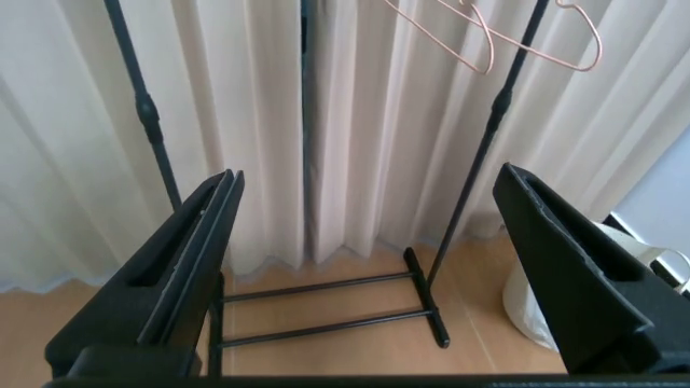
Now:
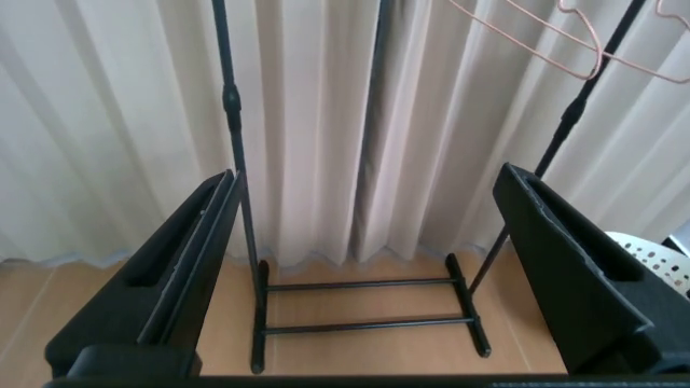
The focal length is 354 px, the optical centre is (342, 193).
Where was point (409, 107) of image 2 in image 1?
[346, 106]
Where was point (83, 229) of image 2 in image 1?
[14, 255]
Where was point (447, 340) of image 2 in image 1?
[407, 334]
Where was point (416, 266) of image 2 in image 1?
[375, 263]
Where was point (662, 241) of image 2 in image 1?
[604, 220]
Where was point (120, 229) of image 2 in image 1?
[57, 252]
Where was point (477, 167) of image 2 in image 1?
[422, 161]
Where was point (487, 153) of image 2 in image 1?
[431, 147]
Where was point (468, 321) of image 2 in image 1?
[427, 314]
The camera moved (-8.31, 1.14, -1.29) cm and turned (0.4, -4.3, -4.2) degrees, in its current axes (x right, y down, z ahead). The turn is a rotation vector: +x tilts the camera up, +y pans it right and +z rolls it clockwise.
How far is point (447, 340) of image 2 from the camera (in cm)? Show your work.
Match in image 1: (407, 334)
Lens distortion: small
Corrected for the turn = (407, 334) rotated by (-0.4, 4.3, 4.2) degrees = (424, 345)
Parallax in x = 424 - 447 = -23 px
Pixels from centre = 424 - 342 = 82 px
Depth = (focal length · move right - pixels from centre · move ahead) / parallax = (354 · (-8.31) - 82 · (-1.29)) / (-23) = (-2941.74 - (-105.78)) / (-23) = -2835.96 / (-23) = 123.3 cm
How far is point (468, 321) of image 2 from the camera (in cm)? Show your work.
Match in image 1: (427, 314)
Lens distortion: small
Corrected for the turn = (427, 314) rotated by (-0.4, 4.3, 4.2) degrees = (446, 326)
Parallax in x = 446 - 468 = -22 px
Pixels from centre = 446 - 342 = 104 px
Depth = (focal length · move right - pixels from centre · move ahead) / parallax = (354 · (-8.31) - 104 · (-1.29)) / (-22) = (-2941.74 - (-134.16)) / (-22) = -2807.58 / (-22) = 127.6 cm
